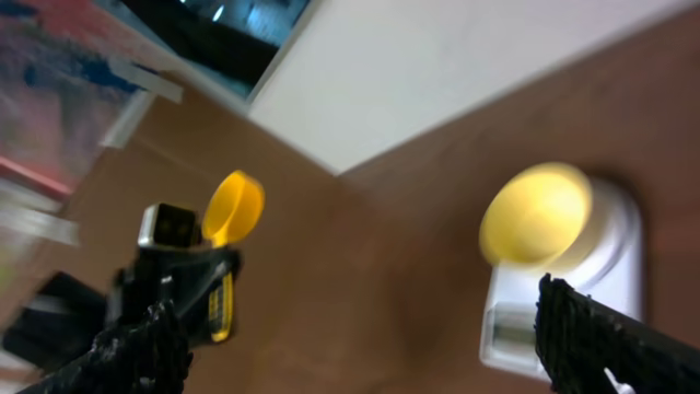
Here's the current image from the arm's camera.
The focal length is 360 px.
Question: How far does the TCP still need to travel forward to reach the level of the bright-yellow plastic scoop at (236, 203)? Round it.
Answer: 0.21 m

Question: The white digital kitchen scale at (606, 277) closer than 0.25 m to the fingertips?
Answer: No

Question: Does the bright-yellow plastic scoop at (236, 203) appear on the left or right relative to the tool tip?
Answer: Left

